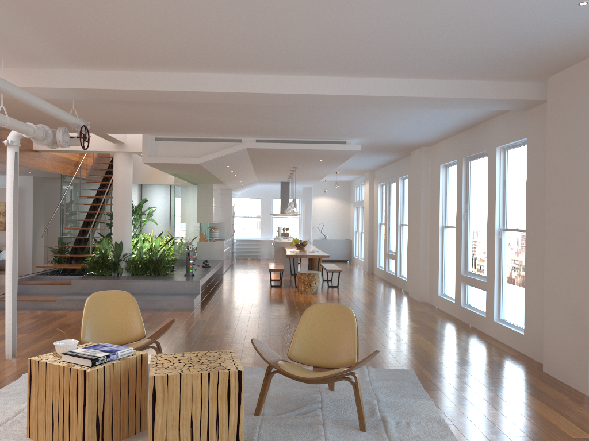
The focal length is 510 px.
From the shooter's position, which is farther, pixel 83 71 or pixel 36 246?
pixel 36 246

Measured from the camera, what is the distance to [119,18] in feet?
11.5

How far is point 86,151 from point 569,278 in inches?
308

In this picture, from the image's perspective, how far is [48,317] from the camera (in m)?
7.09

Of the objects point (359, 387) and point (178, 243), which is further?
point (178, 243)

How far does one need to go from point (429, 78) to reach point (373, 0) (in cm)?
192

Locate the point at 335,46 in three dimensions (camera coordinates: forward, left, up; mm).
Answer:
(4031, -325, 1380)

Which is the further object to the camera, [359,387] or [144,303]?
[144,303]

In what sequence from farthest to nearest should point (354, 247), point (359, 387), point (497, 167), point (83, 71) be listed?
point (354, 247) → point (497, 167) → point (83, 71) → point (359, 387)

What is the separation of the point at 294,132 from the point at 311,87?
2.71m

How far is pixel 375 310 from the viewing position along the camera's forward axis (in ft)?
26.3

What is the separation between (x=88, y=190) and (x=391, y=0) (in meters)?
10.4

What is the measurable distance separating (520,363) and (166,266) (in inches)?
235

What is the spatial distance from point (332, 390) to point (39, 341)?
355 cm

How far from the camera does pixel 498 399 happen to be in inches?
160

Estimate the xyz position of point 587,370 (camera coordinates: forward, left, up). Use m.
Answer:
(4.19, -2.41, -1.24)

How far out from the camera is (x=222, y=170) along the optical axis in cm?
987

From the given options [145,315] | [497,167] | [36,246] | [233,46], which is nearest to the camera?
[233,46]

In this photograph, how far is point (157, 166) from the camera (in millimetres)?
8451

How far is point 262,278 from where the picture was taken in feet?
39.3

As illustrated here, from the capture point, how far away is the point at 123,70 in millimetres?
4795

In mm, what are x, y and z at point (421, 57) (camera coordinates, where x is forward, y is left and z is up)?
(4290, -1067, 1372)

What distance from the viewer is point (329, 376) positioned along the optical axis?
3401mm
